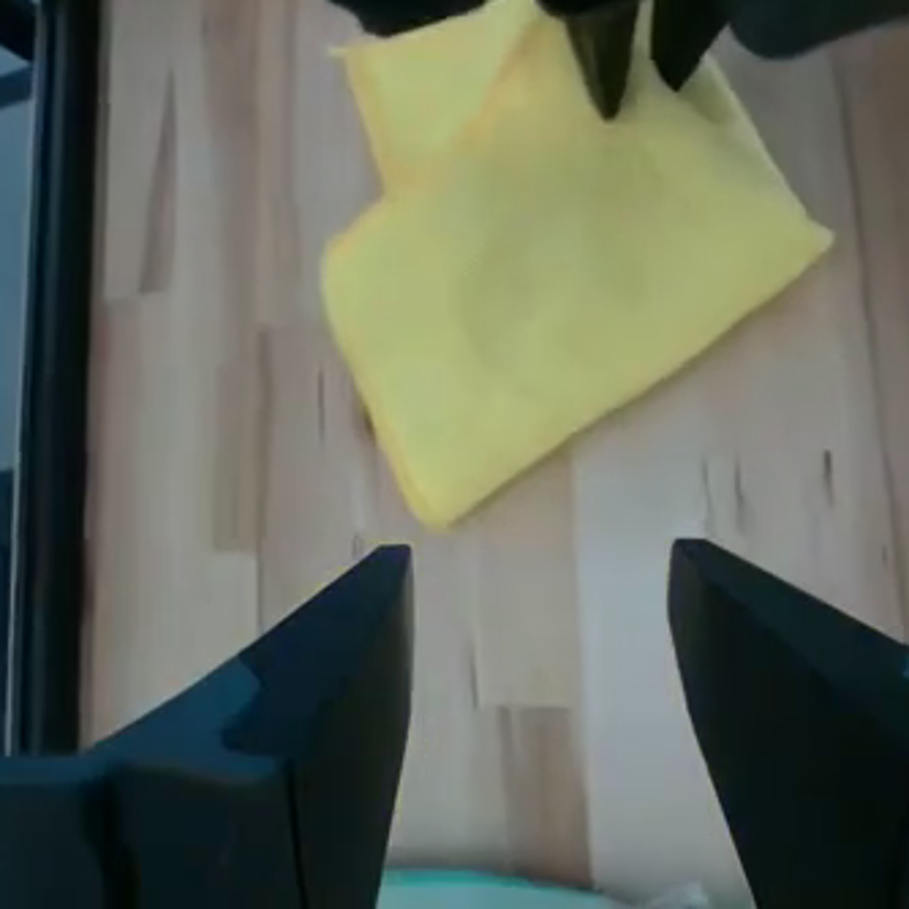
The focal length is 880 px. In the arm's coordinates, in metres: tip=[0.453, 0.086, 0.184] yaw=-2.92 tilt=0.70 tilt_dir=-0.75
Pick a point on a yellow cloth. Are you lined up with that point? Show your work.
Yellow cloth: pixel (570, 243)
Going straight down, the gripper lands at: (747, 604)
Offset right in the picture ≈ -0.048 m
Offset up in the picture ≈ 0.120 m
Picture right, in the arm's axes = (cos(yaw), sin(yaw)) = (cos(-2.92), sin(-2.92)) = (-0.976, -0.220)
Picture up, in the arm's axes = (-sin(yaw), cos(yaw)) = (0.220, -0.976)
Move = offset right × picture right + offset up × picture up = -0.048 × (-0.976, -0.220) + 0.120 × (0.220, -0.976) = (0.073, -0.107) m
Target = tip + move = (0.453, 0.086) + (0.073, -0.107) = (0.526, -0.021) m
Distance to move = √(0.073² + (-0.107)²) = 0.130 m
Lined up (within 0.02 m)? 0.130 ≥ 0.02, so no
